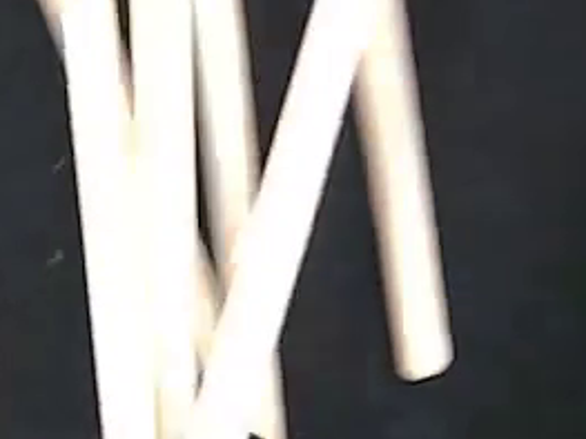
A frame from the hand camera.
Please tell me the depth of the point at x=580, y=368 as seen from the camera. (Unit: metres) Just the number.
0.149
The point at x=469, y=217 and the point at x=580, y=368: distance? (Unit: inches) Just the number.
1.2
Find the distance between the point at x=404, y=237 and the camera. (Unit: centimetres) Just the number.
14.2
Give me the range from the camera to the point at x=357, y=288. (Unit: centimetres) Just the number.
14.3
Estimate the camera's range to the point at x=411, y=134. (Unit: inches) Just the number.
5.5
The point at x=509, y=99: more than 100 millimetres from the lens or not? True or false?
true
